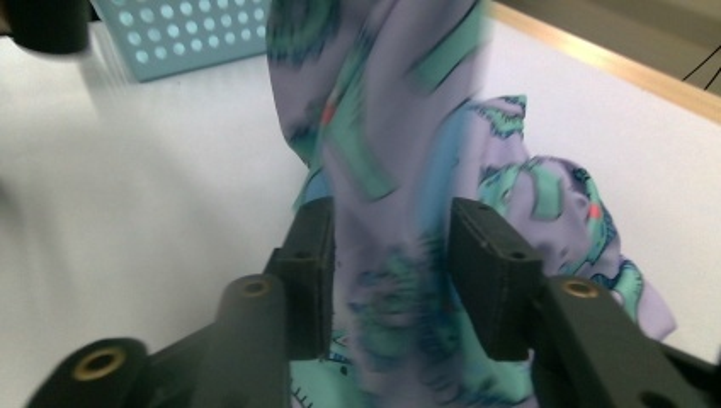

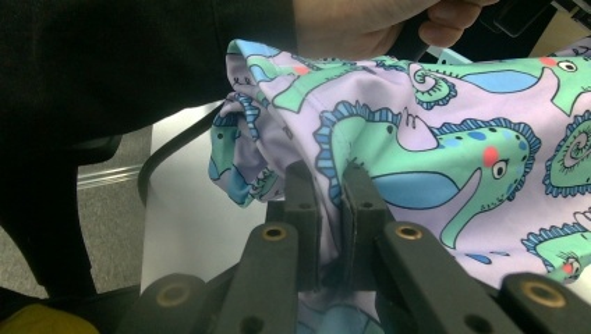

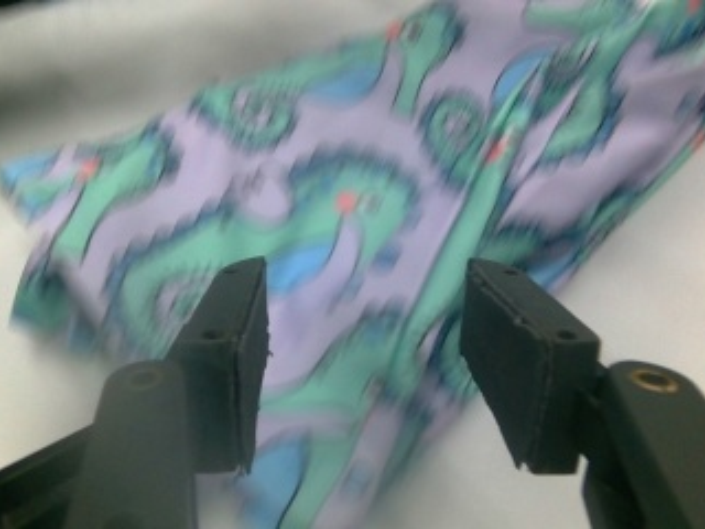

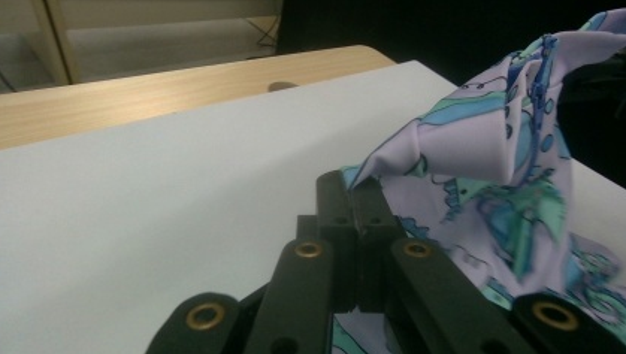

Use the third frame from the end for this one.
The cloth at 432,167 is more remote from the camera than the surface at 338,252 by 2 centimetres.
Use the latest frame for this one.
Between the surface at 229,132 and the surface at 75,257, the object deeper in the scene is the surface at 229,132.
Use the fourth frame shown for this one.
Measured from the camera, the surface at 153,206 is 22 centimetres away.
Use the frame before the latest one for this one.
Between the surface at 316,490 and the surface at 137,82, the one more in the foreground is the surface at 316,490.
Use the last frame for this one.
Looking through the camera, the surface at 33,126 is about 27 centimetres away.
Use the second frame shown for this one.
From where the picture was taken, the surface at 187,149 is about 35 centimetres away.
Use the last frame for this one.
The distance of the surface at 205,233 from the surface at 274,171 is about 8 centimetres.
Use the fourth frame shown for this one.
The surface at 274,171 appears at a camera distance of 27 centimetres.
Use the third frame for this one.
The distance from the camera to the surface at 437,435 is 15 centimetres.
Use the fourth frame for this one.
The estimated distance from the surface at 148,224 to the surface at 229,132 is 11 centimetres.
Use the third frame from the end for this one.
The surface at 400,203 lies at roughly 11 centimetres from the camera.
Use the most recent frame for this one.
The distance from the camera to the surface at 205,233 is 21 centimetres.
